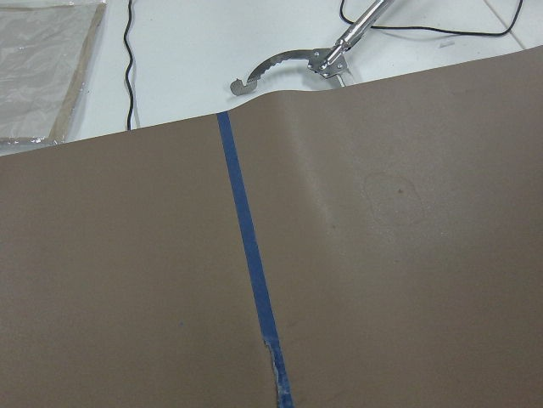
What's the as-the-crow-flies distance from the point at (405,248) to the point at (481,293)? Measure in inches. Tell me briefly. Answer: The point at (405,248) and the point at (481,293) sit about 2.2 inches from each other.
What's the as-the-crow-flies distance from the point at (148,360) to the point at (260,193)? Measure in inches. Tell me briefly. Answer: The point at (148,360) and the point at (260,193) sit about 5.6 inches from each other.
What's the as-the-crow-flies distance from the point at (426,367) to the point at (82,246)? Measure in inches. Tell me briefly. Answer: The point at (426,367) and the point at (82,246) sit about 9.9 inches from each other.
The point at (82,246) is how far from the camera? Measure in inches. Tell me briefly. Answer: The point at (82,246) has a depth from the camera of 11.6 inches.
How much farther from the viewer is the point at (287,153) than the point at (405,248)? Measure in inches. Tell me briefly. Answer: The depth of the point at (287,153) exceeds that of the point at (405,248) by 1.8 inches.
